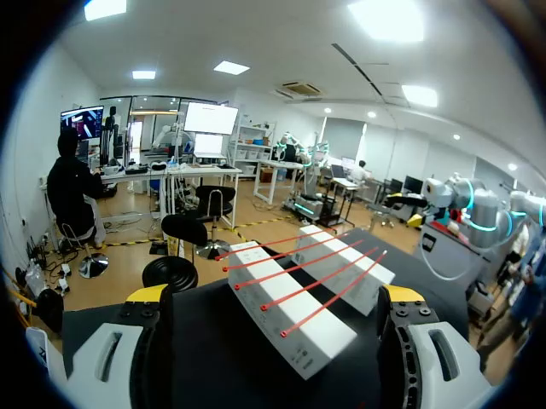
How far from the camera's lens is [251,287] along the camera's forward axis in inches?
11.58

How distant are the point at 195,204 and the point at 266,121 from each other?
3433mm

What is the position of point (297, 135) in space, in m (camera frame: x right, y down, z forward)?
(0.674, -2.521, 5.618)

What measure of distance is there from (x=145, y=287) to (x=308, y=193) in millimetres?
2692

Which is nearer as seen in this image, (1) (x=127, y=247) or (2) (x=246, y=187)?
(1) (x=127, y=247)

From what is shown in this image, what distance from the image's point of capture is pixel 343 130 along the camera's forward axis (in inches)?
214.74

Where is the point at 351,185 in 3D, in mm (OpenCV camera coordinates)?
(1058, -364, 2418)

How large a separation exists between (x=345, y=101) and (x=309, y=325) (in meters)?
4.592

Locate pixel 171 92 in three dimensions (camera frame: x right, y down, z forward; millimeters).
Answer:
(-3278, -3669, 3974)

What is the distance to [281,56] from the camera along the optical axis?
2.109 metres

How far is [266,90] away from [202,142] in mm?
3213

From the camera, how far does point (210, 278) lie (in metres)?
1.372

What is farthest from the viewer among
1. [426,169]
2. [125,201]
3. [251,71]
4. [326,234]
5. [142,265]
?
[426,169]

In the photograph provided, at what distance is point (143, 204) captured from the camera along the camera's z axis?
2.378 meters

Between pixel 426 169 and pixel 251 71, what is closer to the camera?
pixel 251 71

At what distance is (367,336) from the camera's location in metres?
0.287

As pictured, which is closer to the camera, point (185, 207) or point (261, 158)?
point (185, 207)

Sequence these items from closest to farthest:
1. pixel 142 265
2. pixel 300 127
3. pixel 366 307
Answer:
pixel 366 307 → pixel 142 265 → pixel 300 127

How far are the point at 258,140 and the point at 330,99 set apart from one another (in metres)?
2.214

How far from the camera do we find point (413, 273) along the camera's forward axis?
533 mm

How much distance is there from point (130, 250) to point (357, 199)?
17.401 ft

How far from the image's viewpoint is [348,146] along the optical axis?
5.397m

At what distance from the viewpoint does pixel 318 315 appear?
22.5cm
